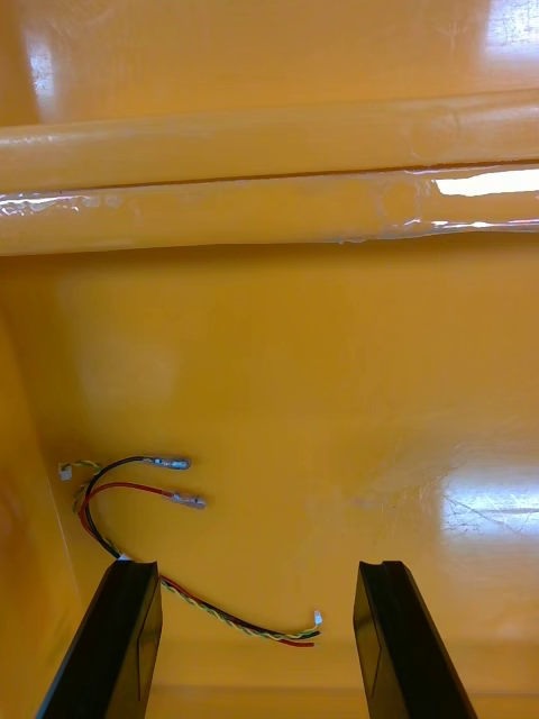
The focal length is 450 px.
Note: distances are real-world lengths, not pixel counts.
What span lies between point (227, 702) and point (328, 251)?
10.57 inches

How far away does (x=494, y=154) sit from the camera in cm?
10.4

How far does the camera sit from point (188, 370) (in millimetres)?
196

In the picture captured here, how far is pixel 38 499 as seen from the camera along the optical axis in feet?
0.707

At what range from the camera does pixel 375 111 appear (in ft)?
0.335

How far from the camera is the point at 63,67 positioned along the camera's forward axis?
158mm

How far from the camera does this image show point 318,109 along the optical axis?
10.3 cm

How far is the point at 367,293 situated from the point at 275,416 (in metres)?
0.067

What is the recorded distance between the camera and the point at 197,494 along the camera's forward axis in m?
0.219

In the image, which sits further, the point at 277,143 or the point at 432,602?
the point at 432,602

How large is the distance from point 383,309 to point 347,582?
5.83 inches

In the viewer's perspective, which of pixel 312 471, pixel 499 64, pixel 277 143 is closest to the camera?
pixel 277 143

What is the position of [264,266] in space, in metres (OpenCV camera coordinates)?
(0.002, -0.037, 0.179)

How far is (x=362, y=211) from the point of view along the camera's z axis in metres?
0.110

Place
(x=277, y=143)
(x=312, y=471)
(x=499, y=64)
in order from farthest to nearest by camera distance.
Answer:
(x=312, y=471)
(x=499, y=64)
(x=277, y=143)

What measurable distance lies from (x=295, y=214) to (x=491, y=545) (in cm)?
20.1

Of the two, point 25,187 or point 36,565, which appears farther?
point 36,565

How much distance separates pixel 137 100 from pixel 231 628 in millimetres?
265

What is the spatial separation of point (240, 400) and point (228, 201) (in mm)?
106

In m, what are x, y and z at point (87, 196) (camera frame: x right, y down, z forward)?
(-0.044, -0.041, 0.111)

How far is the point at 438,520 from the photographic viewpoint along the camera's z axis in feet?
0.712

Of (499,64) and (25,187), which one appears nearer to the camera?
(25,187)

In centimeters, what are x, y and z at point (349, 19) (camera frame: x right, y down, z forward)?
(3.0, -11.5, 14.8)
